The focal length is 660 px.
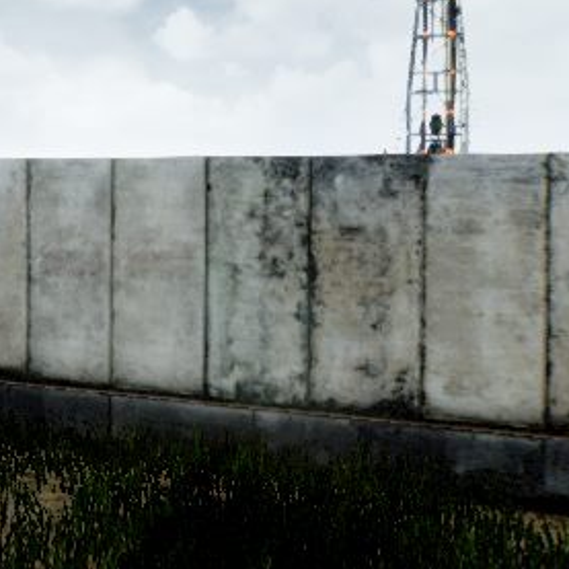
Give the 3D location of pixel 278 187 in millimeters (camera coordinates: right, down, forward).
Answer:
(-113, -1154, 7788)

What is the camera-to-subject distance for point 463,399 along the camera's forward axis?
25.8ft

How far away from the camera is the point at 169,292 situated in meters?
8.08

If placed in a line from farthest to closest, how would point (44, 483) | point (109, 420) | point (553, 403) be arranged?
point (109, 420), point (553, 403), point (44, 483)

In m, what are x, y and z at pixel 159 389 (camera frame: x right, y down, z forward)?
(-1.61, 1.29, 8.24)

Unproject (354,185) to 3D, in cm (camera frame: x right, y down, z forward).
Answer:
(74, -115, 770)

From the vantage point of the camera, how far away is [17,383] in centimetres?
843

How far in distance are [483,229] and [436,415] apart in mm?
2123

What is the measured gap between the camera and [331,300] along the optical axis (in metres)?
7.89

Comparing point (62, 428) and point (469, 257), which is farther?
point (62, 428)

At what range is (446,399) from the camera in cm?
789

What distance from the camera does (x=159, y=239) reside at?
316 inches

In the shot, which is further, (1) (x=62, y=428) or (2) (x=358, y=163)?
(1) (x=62, y=428)

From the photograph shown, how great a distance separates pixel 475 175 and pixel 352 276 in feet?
5.61

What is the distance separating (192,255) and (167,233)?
1.37 ft

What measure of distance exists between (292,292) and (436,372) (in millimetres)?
1769

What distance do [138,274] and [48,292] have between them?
1285 mm

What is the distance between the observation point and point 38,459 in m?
7.54

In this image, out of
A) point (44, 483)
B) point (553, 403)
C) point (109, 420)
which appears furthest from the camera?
point (109, 420)

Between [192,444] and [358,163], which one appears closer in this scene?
[358,163]

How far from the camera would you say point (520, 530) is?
6499mm

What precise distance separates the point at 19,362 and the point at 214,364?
2.66 meters

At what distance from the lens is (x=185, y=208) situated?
7934 millimetres
